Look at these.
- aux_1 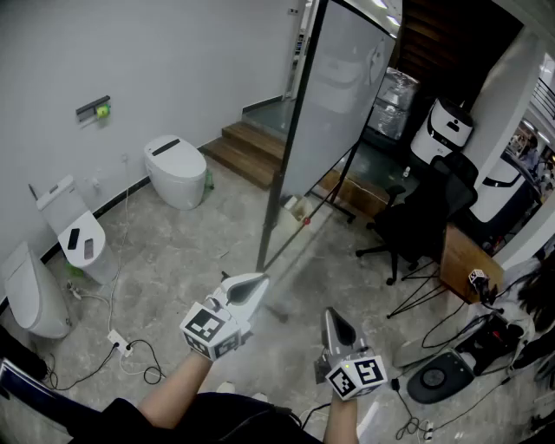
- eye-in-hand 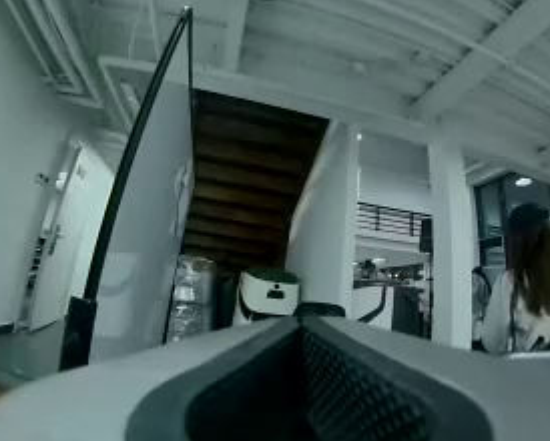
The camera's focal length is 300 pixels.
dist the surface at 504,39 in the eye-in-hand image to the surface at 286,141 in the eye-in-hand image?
1.99 m
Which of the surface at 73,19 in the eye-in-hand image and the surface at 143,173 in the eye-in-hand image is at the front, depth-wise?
the surface at 143,173 in the eye-in-hand image
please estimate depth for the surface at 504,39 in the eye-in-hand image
1.40 m
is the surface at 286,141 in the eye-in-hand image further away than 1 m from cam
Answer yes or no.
yes
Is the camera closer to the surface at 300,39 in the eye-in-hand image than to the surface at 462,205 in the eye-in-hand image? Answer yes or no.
yes
